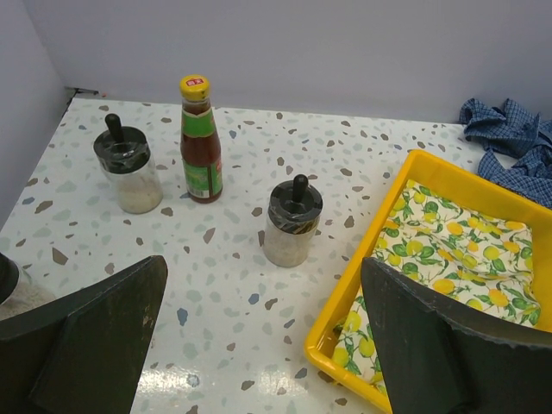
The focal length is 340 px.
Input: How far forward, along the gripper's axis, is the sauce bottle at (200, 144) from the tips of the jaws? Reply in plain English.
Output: The approach-axis offset between the TCP and the sauce bottle at (200, 144) is 25.5 centimetres.
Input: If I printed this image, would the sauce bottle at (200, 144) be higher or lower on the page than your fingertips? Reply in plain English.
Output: In the image, the sauce bottle at (200, 144) appears higher than the fingertips.
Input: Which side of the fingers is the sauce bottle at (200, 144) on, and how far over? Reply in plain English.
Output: The left/right displacement of the sauce bottle at (200, 144) relative to the tool tip is 9.0 centimetres left.
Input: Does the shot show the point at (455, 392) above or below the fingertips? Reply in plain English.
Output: In the shot, the point at (455, 392) is below the fingertips.
